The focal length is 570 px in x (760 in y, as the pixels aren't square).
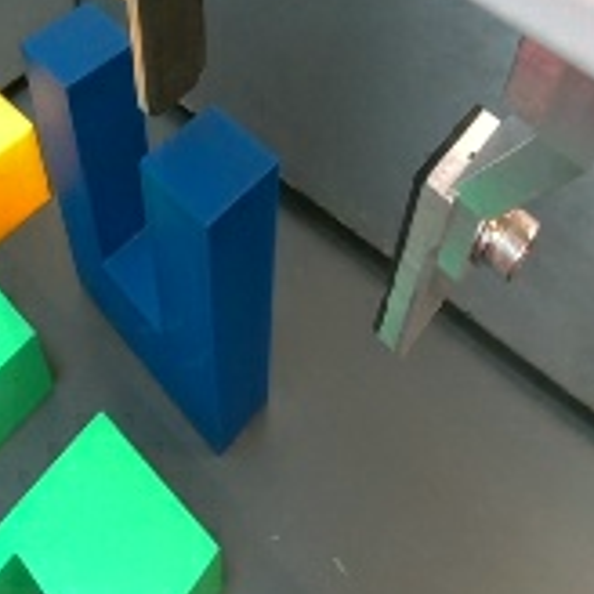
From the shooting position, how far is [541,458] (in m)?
0.242

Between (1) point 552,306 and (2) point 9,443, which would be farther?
(1) point 552,306

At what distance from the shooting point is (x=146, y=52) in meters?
0.158

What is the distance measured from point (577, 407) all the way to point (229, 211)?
177 mm

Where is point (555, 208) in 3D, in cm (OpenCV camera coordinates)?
(10.9, -2.8, 25.2)

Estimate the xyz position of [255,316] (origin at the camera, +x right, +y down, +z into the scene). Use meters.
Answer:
(-0.015, 0.005, 0.200)

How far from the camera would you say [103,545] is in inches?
7.05

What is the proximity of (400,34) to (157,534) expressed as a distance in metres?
0.205

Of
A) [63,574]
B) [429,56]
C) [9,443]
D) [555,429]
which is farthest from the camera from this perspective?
[429,56]

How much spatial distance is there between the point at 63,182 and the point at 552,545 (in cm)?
21.9

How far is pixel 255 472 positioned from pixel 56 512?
79 millimetres

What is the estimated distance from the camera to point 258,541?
215 millimetres

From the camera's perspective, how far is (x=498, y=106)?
262 millimetres

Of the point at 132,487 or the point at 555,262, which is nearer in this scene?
the point at 132,487

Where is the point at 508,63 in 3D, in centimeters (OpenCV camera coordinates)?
(9.3, -7.7, 26.1)

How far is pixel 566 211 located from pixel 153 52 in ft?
0.593

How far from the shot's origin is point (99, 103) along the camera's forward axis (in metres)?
0.195

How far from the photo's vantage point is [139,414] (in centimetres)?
23.7

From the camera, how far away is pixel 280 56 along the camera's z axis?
305mm

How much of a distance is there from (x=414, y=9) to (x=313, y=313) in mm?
119

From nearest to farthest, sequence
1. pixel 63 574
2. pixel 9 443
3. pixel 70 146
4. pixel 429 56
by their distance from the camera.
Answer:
pixel 63 574 < pixel 70 146 < pixel 9 443 < pixel 429 56

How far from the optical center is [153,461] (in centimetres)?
22.7
